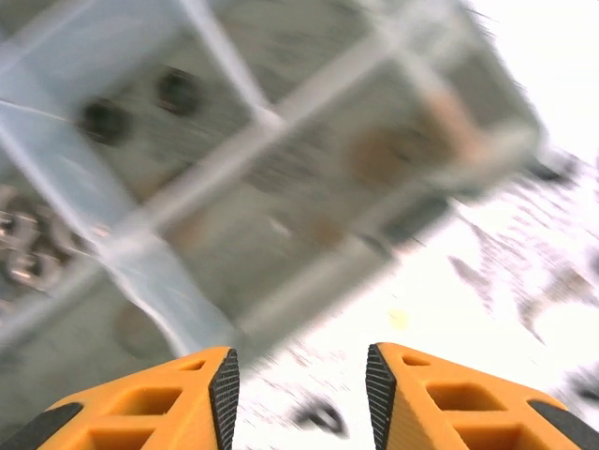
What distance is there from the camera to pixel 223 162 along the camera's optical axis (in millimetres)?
173

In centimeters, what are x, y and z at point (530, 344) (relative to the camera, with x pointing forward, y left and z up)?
(18.8, -12.1, -6.1)

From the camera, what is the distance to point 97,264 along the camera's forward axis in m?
0.172

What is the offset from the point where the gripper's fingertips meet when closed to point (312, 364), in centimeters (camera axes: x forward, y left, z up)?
(9.2, -0.7, -3.5)

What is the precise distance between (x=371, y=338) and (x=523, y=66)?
0.152 m

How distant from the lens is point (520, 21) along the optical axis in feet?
0.568

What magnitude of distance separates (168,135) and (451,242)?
14.6cm

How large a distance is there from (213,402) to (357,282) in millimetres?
120

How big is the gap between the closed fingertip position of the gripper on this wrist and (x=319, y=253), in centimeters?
8.9

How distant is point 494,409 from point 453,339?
13.7 cm

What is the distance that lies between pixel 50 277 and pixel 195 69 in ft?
0.389

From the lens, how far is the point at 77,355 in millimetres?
180

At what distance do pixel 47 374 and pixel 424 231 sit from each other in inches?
7.83

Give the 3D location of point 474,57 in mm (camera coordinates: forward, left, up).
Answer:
(135, -66, 62)

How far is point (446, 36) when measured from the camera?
0.567ft

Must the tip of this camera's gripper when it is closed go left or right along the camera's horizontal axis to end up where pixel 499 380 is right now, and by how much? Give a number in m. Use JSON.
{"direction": "right", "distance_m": 0.037}

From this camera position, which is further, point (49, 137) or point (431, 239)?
point (431, 239)

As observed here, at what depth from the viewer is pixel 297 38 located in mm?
169

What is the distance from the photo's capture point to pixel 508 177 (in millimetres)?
180

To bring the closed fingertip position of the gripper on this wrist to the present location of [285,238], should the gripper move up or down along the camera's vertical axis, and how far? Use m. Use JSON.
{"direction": "up", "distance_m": 0.028}

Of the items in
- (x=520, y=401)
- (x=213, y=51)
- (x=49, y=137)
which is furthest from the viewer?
(x=213, y=51)

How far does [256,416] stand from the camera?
18.7 centimetres

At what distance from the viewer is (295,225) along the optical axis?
0.177 m

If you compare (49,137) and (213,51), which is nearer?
(49,137)

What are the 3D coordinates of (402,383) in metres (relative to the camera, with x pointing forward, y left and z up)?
(0.068, -0.020, -0.030)

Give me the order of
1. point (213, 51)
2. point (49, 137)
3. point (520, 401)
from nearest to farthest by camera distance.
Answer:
1. point (520, 401)
2. point (49, 137)
3. point (213, 51)
